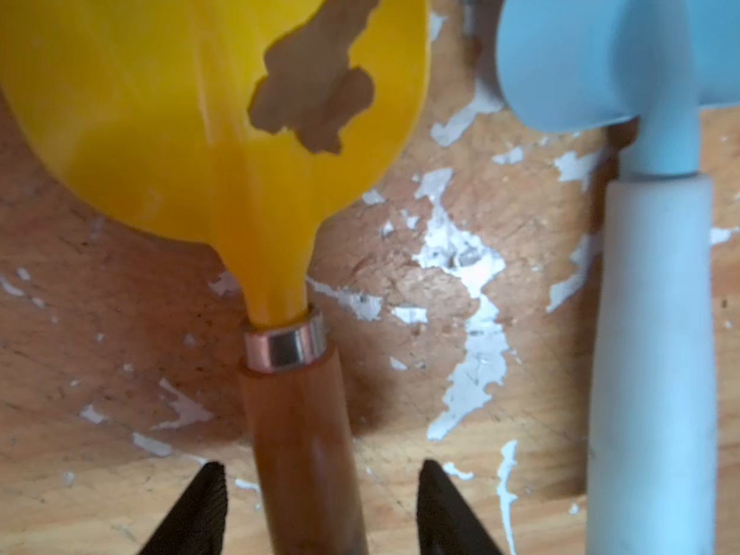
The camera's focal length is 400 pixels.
- The pale green hand trowel, left of the hand or right of it?
= right
- How far does the arm still need to advance before the fingertips are even with the pale green hand trowel in centimeters? Digits only.
= 2.4
- Based on the wrist camera, what up or down move of the end effector aligns it with the pale green hand trowel in centimeters? Digits only. Count down as positive.
= -9.2
